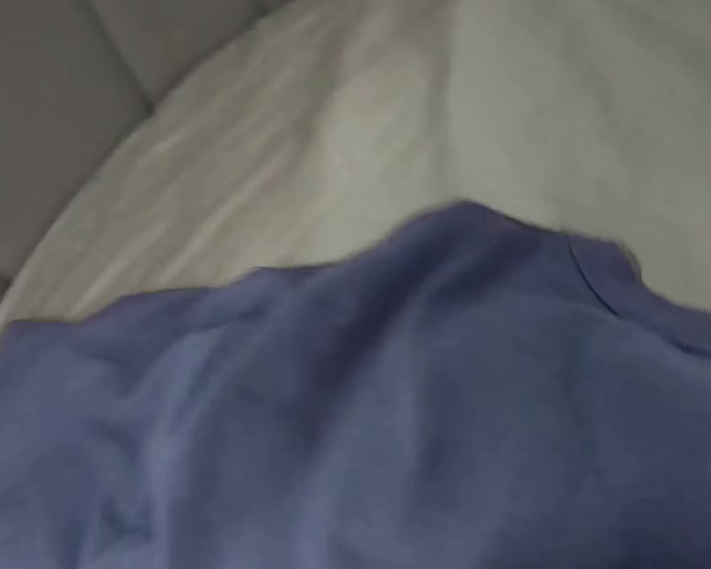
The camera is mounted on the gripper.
The surface at (643, 218) has a depth from the camera of 0.20 meters.
In this image, the depth of the surface at (519, 96) is roughly 0.28 meters.
From the lens, the surface at (122, 377) is about 0.26 meters away.
